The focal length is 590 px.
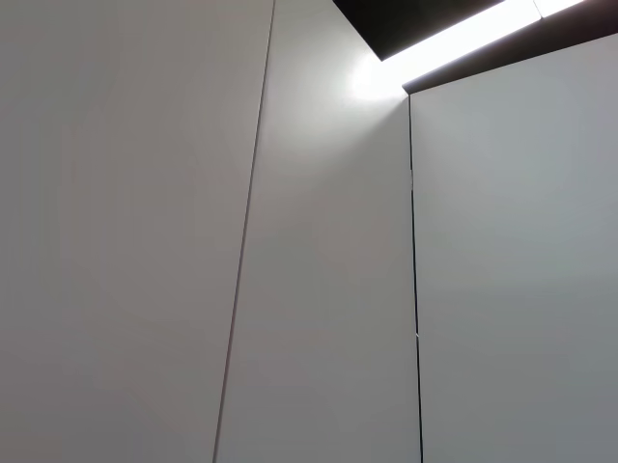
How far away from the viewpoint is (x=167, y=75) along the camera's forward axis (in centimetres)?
56.4

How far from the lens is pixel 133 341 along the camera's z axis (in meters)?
0.473

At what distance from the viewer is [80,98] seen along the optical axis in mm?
474

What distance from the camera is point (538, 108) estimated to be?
38.02 inches

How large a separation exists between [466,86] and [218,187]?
2.147ft

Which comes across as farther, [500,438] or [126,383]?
[500,438]

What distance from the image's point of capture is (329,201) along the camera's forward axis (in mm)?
802

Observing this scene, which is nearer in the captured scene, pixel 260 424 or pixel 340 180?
pixel 260 424

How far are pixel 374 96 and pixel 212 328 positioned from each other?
0.594m

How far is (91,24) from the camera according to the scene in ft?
1.629

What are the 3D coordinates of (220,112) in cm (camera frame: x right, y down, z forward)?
(-8.7, -12.9, 62.5)

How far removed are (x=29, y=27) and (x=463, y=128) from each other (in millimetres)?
782

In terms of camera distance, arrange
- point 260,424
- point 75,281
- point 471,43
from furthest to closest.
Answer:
1. point 471,43
2. point 260,424
3. point 75,281

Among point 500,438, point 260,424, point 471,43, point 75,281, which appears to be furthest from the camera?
point 471,43

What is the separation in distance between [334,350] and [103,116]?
0.405 metres

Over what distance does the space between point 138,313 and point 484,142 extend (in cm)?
72.9

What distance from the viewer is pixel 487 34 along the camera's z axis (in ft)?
9.089

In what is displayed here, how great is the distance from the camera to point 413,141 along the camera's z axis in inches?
44.22

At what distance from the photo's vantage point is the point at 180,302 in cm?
52.5

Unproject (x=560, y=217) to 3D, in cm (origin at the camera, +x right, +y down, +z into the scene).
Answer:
(38.3, -2.5, 88.0)

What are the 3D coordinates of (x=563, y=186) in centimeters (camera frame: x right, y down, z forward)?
(39.2, -7.2, 89.3)

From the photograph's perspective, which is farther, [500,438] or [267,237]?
[500,438]

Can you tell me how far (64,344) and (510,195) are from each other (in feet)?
2.430
